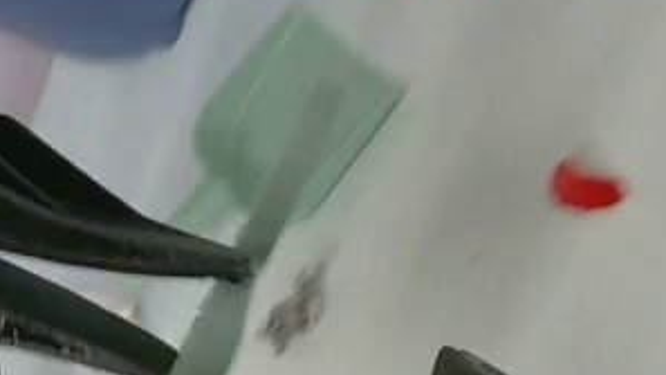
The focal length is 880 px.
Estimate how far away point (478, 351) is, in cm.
45.3
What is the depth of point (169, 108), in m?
0.729
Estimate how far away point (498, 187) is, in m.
0.469
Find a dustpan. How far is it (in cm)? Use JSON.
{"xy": [245, 126], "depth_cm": 64.7}
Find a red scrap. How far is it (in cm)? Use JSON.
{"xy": [584, 189], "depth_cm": 42.4}
